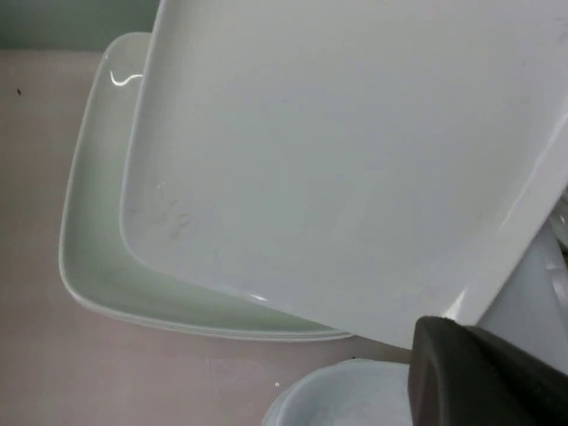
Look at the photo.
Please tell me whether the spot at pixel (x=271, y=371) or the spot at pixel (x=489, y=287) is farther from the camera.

the spot at pixel (x=271, y=371)

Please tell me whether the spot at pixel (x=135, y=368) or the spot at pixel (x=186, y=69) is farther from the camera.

the spot at pixel (x=135, y=368)

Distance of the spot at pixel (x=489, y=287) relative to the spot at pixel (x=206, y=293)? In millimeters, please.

182 mm

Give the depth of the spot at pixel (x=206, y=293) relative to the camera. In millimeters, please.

372 mm

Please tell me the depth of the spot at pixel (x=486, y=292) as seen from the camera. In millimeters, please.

326 mm

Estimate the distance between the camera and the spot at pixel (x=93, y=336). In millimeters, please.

371 mm

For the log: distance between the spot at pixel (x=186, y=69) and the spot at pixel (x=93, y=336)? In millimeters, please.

201 mm

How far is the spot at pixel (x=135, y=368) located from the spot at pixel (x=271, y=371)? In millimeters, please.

98 mm

